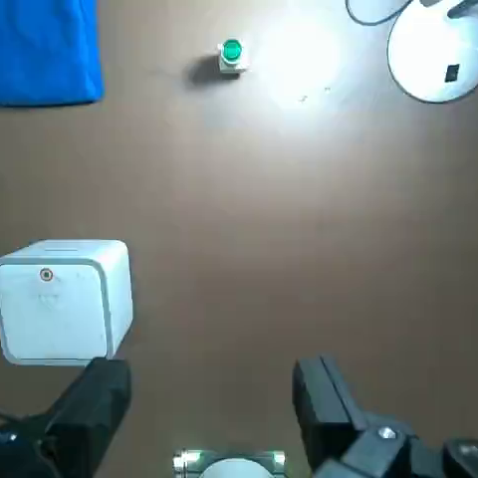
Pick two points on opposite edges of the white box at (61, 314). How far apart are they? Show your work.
Real size ≈ 17.2 cm
Opposite edges: (61, 240), (61, 364)
Apparent size = 364 - 240 = 124 px
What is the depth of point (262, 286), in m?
0.602
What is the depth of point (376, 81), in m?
0.522
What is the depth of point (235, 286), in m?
0.603
